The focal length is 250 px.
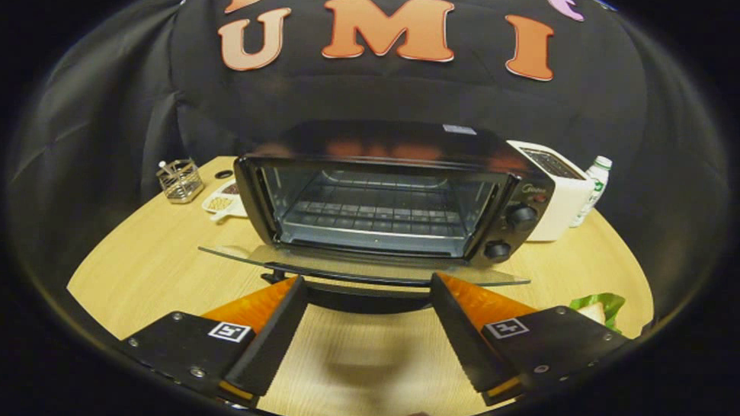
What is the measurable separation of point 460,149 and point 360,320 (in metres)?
0.28

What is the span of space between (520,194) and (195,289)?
50.6cm

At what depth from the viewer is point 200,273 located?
364 mm

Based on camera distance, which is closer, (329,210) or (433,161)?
(433,161)

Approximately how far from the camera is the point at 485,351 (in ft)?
0.23

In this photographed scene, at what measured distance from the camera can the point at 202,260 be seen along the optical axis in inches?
15.32

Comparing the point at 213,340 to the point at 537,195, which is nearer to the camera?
the point at 213,340

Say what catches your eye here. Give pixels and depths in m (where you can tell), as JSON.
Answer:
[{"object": "small bottle", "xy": [600, 180]}, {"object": "white toaster", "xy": [559, 189], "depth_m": 0.281}, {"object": "black toaster oven", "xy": [399, 204]}, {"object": "wire basket", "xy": [180, 179]}, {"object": "wooden table", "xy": [155, 269]}]

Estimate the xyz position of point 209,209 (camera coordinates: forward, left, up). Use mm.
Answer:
(500, 374, -10)

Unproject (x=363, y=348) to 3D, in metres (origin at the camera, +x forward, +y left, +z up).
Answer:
(0.258, 0.008, -0.196)

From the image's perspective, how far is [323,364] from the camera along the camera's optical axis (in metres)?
0.24

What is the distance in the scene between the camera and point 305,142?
0.29 meters

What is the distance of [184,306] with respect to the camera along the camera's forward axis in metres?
0.30

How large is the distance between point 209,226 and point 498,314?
552 millimetres

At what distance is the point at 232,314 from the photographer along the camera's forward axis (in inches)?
3.85

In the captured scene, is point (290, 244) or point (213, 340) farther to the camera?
point (290, 244)

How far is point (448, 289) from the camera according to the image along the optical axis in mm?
133

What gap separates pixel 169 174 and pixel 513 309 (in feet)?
2.41
